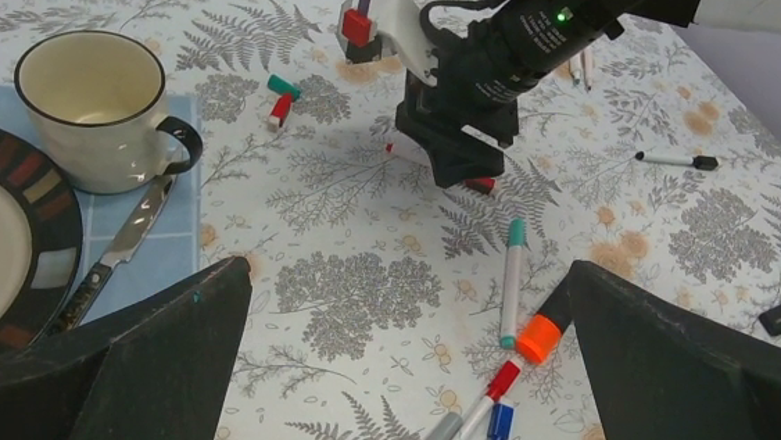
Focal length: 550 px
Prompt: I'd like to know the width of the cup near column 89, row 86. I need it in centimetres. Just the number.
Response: 9.0

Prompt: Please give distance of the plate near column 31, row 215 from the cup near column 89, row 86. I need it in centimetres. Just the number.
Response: 10.0

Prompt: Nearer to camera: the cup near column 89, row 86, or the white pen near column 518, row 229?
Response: cup

